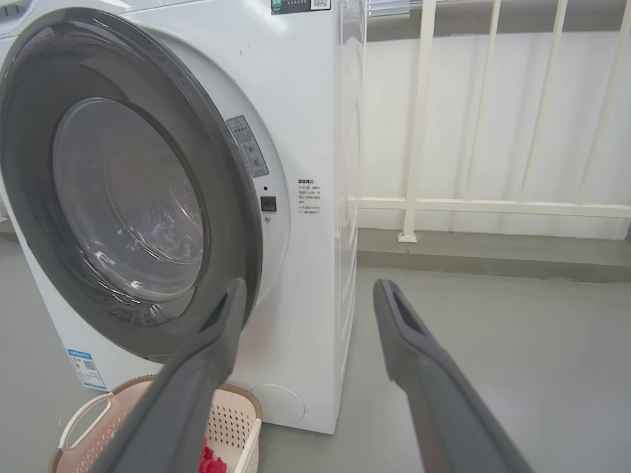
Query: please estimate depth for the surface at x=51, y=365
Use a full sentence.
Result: The surface at x=51, y=365 has a depth from the camera of 745 millimetres.
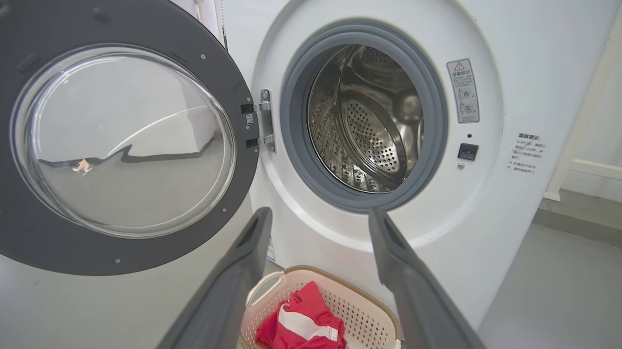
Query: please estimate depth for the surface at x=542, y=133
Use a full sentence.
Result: The surface at x=542, y=133 has a depth from the camera of 255 millimetres.
